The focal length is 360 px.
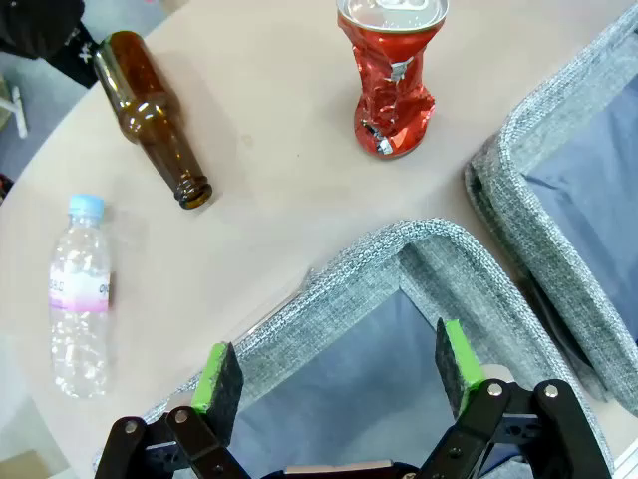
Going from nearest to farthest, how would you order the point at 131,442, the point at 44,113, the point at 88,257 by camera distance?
the point at 131,442, the point at 88,257, the point at 44,113

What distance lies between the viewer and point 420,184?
247 millimetres

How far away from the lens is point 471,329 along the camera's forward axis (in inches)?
8.30

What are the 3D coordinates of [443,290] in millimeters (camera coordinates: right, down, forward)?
(74, 27, 207)

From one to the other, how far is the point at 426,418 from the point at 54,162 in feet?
1.400

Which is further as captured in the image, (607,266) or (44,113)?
(44,113)

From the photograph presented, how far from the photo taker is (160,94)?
249 millimetres

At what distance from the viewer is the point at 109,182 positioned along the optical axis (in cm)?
29.2

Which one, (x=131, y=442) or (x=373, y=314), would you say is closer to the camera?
(x=131, y=442)

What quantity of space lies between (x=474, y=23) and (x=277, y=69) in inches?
6.93

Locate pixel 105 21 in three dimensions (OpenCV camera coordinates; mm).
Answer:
(-1144, -1195, 1422)

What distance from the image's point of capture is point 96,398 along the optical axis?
0.276 meters

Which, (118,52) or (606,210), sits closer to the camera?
(606,210)

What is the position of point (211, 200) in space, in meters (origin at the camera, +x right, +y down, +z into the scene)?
(-0.084, -0.035, 0.272)

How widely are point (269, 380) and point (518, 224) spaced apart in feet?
0.620

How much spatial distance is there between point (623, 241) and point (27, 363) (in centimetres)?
58.6

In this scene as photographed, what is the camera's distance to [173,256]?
27.3 cm

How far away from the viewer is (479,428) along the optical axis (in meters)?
0.076

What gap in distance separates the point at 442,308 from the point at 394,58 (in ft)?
0.507

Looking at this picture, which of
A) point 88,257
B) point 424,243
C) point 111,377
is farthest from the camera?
point 111,377

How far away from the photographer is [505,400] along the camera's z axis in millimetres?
85

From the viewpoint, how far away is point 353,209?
0.253 meters

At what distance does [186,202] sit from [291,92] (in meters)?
0.119
